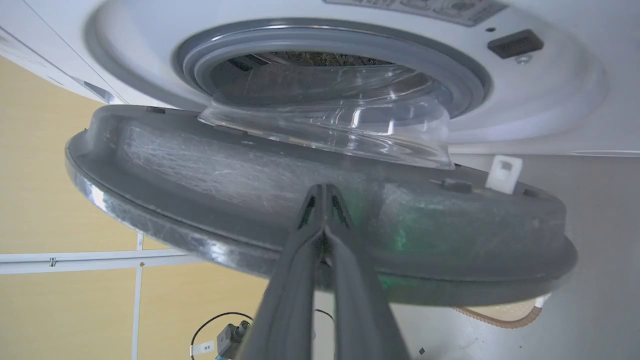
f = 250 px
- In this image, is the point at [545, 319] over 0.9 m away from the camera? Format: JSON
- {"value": false}
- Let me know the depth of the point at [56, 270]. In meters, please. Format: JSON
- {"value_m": 0.808}
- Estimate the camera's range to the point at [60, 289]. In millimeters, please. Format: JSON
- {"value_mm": 808}
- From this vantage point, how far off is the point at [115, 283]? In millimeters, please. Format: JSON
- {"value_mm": 896}
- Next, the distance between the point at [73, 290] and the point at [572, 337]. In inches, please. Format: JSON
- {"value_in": 55.2}
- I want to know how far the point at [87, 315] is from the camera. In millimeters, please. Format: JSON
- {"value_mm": 844}
